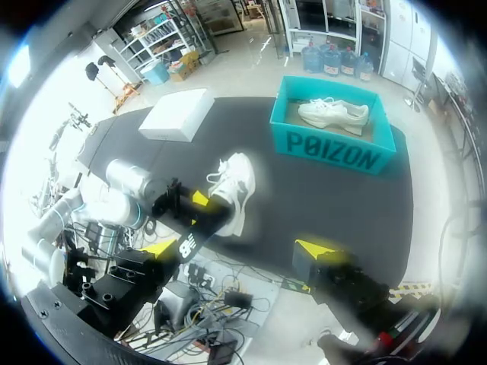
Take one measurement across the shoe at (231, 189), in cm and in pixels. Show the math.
Physical size ~ 25.7 cm
Endpoints: (229, 158), (236, 235)
Size in pixels = sqrt((236 - 229)**2 + (235 - 158)**2) = 77 px
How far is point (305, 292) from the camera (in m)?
0.923
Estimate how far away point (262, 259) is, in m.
0.450
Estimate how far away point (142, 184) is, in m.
0.402
